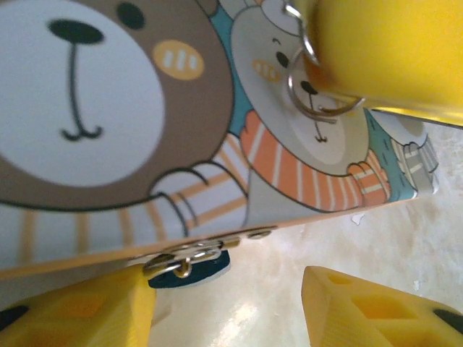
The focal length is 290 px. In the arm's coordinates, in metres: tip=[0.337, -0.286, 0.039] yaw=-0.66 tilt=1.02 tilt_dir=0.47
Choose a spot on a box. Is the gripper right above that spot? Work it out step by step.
Box: at (108, 144)
Where the gripper would land: (194, 283)
Gap right in the picture ≈ -0.052 m
Gap up in the picture ≈ 0.010 m
Picture right, in the arm's axes = (cos(yaw), sin(yaw)) = (cos(-0.66), sin(-0.66)) = (0.790, -0.613)
Picture up, in the arm's axes = (-sin(yaw), cos(yaw)) = (0.613, 0.790)
Move = gap right × picture right + gap up × picture up = -0.052 × (0.790, -0.613) + 0.010 × (0.613, 0.790) = (-0.035, 0.040) m
New position = tip + move = (0.337, -0.286) + (-0.035, 0.040) = (0.302, -0.246) m
Distance to move = √((-0.035)² + 0.040²) = 0.053 m
Lined up (within 0.02 m)? 0.053 ≥ 0.02, so no
